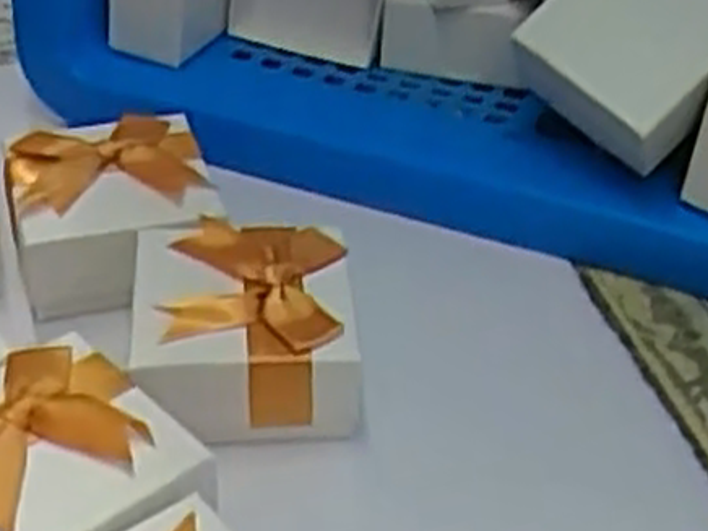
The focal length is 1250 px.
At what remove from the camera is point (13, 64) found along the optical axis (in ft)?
1.896

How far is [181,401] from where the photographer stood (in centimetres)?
38.1

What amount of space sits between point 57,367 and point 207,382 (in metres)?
0.044

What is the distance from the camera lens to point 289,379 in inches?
14.93

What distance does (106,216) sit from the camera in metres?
0.432

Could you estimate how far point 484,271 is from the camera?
46.1 cm

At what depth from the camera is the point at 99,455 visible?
34.1 centimetres

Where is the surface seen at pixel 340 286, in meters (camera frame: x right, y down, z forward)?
(-0.005, 0.007, 0.413)

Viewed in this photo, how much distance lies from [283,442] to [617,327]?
0.431 feet

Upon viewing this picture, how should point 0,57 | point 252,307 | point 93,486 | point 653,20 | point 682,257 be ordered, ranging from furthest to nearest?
1. point 0,57
2. point 653,20
3. point 682,257
4. point 252,307
5. point 93,486

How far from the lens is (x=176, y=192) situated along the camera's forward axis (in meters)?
0.440

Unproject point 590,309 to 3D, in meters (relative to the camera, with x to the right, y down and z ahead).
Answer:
(0.085, 0.016, 0.452)

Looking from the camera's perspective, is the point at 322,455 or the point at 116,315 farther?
the point at 116,315

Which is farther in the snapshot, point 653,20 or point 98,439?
point 653,20

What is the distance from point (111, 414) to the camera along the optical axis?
349 mm

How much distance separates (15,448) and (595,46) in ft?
0.943

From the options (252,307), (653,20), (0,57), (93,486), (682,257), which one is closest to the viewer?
(93,486)

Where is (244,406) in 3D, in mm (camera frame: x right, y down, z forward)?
(-33, 43, 385)

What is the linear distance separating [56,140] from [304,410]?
144mm

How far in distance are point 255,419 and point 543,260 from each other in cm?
13.9

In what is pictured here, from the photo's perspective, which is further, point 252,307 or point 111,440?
point 252,307

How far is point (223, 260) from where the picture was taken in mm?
411
